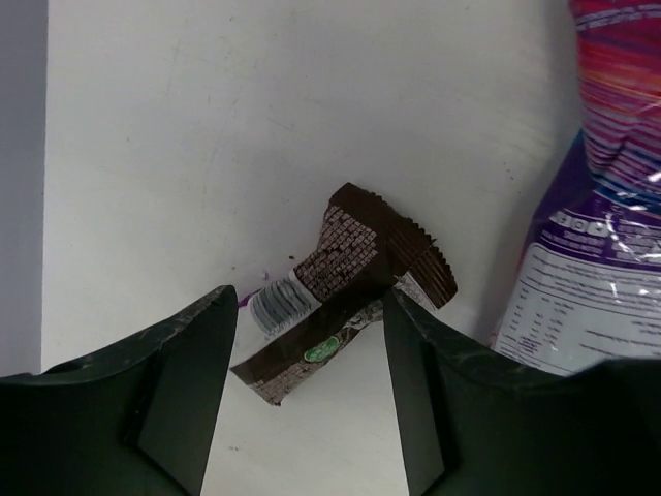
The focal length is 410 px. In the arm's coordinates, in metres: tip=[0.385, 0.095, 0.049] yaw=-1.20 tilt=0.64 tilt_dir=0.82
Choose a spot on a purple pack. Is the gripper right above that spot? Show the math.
Purple pack: pixel (610, 208)
Going straight down, the gripper lands at: (310, 295)
Gap right in the image ≈ 0.088 m
Gap up in the image ≈ 0.040 m
Image right, in the arm's axes = (cos(yaw), sin(yaw)) = (cos(-1.20), sin(-1.20)) = (0.362, -0.932)
Image up, in the arm's axes = (-sin(yaw), cos(yaw)) = (0.932, 0.362)
Move = gap right * image right + gap up * image up = 0.088 * (0.362, -0.932) + 0.040 * (0.932, 0.362) = (0.069, -0.068) m
Goal = tip + move = (0.385, 0.095) + (0.069, -0.068) = (0.454, 0.027) m
Distance to move = sqrt(0.069^2 + (-0.068)^2) = 0.097 m
Lined up (within 0.02 m)? 0.097 >= 0.02, so no
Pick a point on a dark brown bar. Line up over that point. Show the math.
Dark brown bar: pixel (356, 264)
Going straight down, the gripper lands at: (310, 295)
Gap right in the image ≈ 0.015 m
Gap up in the image ≈ 0.012 m
Image right, in the arm's axes = (cos(yaw), sin(yaw)) = (cos(-1.20), sin(-1.20)) = (0.362, -0.932)
Image up, in the arm's axes = (-sin(yaw), cos(yaw)) = (0.932, 0.362)
Move = gap right * image right + gap up * image up = 0.015 * (0.362, -0.932) + 0.012 * (0.932, 0.362) = (0.017, -0.010) m
Goal = tip + move = (0.385, 0.095) + (0.017, -0.010) = (0.402, 0.085) m
Distance to move = sqrt(0.017^2 + (-0.010)^2) = 0.01972 m
Lined up before the move (within 0.02 m)? 0.01972 < 0.02, so yes
